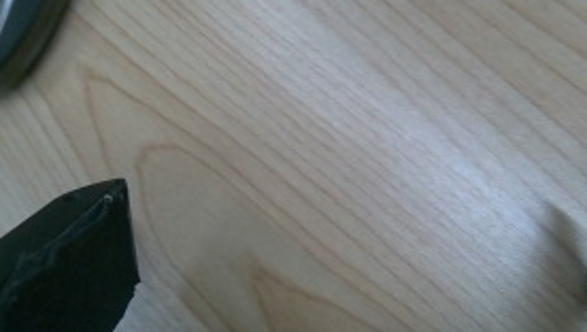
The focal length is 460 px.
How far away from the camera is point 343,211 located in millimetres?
108

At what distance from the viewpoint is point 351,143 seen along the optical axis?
0.369ft

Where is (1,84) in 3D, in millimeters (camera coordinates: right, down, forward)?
(-75, -21, 123)

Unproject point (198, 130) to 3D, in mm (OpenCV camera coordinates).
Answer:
(-24, -9, 119)

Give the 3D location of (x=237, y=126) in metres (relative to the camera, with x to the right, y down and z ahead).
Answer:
(-0.014, -0.010, 0.118)

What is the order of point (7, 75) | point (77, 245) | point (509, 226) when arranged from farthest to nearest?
point (7, 75) → point (509, 226) → point (77, 245)

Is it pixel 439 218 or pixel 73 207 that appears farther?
pixel 439 218

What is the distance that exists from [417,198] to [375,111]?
0.95 inches

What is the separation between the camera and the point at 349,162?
111mm

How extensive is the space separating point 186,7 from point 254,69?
1.12 inches

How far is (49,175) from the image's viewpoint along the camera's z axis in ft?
0.40

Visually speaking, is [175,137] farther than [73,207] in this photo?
Yes

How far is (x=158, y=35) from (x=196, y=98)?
2.3cm

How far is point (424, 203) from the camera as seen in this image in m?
0.11

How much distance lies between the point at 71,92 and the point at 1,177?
0.092ft

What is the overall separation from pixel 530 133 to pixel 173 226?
0.290ft

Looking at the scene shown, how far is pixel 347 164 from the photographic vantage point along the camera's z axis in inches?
4.38

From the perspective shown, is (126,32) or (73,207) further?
(126,32)

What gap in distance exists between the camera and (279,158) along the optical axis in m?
0.11

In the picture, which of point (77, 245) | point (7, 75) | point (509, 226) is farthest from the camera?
point (7, 75)

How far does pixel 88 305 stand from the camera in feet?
0.24

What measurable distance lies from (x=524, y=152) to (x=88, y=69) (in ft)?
0.38

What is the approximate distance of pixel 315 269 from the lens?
0.347ft
